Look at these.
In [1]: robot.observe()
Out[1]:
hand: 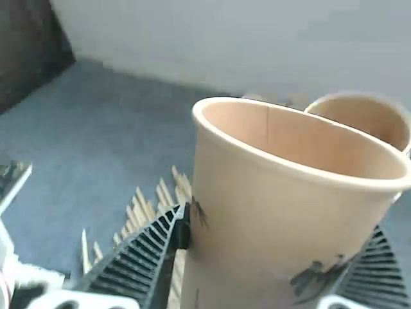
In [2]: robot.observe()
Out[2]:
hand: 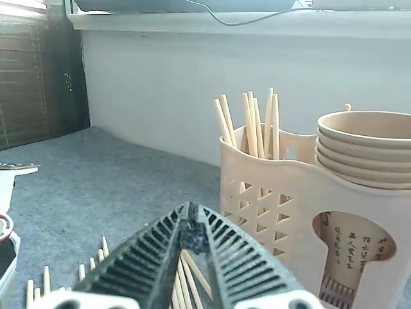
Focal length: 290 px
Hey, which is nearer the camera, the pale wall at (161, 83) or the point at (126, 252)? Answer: The pale wall at (161, 83) and the point at (126, 252) differ in depth, and the closer of them is the point at (126, 252).
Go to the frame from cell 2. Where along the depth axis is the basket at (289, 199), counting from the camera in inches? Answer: From where the picture was taken, the basket at (289, 199) is about 8.0 in away.
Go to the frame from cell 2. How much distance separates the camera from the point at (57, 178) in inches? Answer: The distance between the lens and the point at (57, 178) is 19.6 in.
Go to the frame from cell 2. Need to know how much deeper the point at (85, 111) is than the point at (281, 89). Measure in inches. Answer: The camera's distance to the point at (85, 111) is greater than its distance to the point at (281, 89) by 11.5 in.
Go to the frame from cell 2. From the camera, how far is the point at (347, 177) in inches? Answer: The distance from the camera to the point at (347, 177) comes out to 6.8 in.
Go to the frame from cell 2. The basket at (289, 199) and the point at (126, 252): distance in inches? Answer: The point at (126, 252) lies at a distance from the basket at (289, 199) of about 5.5 in.
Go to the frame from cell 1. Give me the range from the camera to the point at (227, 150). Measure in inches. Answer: The range from the camera to the point at (227, 150) is 3.0 in.
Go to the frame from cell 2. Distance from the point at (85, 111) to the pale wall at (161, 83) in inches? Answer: The distance separating the pale wall at (161, 83) and the point at (85, 111) is roughly 11.0 in.
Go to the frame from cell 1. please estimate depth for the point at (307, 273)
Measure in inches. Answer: In camera coordinates, the point at (307, 273) has a depth of 3.2 in.
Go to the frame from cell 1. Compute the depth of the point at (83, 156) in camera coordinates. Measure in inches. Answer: In camera coordinates, the point at (83, 156) has a depth of 19.7 in.
